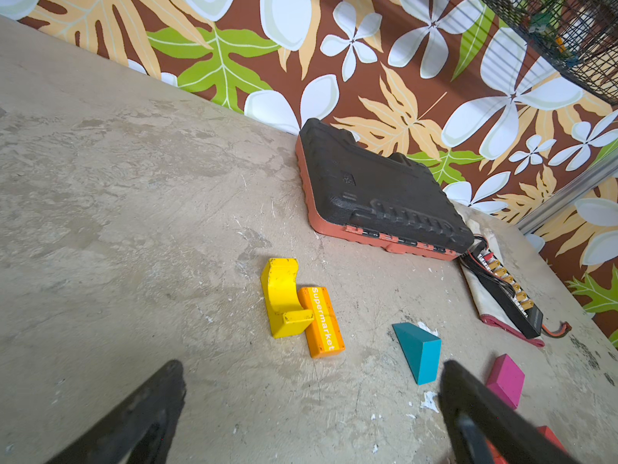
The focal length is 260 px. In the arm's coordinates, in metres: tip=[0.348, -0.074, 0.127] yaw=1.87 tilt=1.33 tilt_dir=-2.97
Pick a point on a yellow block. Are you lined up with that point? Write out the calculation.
Yellow block: at (289, 316)
Going straight down, the gripper lands at: (230, 447)
Gap right in the picture ~ 0.022 m
Gap up in the picture ~ 0.074 m
Picture right, in the arm's axes = (cos(yaw), sin(yaw)) = (cos(1.87), sin(1.87)) = (-0.295, 0.956)
Picture up, in the arm's axes = (-sin(yaw), cos(yaw)) = (-0.956, -0.295)
Move = gap right * picture right + gap up * picture up = 0.022 * (-0.295, 0.956) + 0.074 * (-0.956, -0.295) = (-0.077, -0.001) m
New position = tip + move = (0.348, -0.074) + (-0.077, -0.001) = (0.271, -0.075) m
Length of the move = sqrt((-0.077)**2 + (-0.001)**2) = 0.077 m
Lined up (within 0.02 m)? 0.077 >= 0.02, so no
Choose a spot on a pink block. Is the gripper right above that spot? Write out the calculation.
Pink block: at (505, 381)
Going straight down, the gripper lands at: (230, 447)
Gap right in the picture ~ 0.293 m
Gap up in the picture ~ 0.071 m
Picture right, in the arm's axes = (cos(yaw), sin(yaw)) = (cos(1.87), sin(1.87)) = (-0.295, 0.956)
Picture up, in the arm's axes = (-sin(yaw), cos(yaw)) = (-0.956, -0.295)
Move = gap right * picture right + gap up * picture up = 0.293 * (-0.295, 0.956) + 0.071 * (-0.956, -0.295) = (-0.154, 0.259) m
New position = tip + move = (0.348, -0.074) + (-0.154, 0.259) = (0.194, 0.185) m
Length of the move = sqrt((-0.154)**2 + 0.259**2) = 0.301 m
Lined up (within 0.02 m)? 0.301 >= 0.02, so no
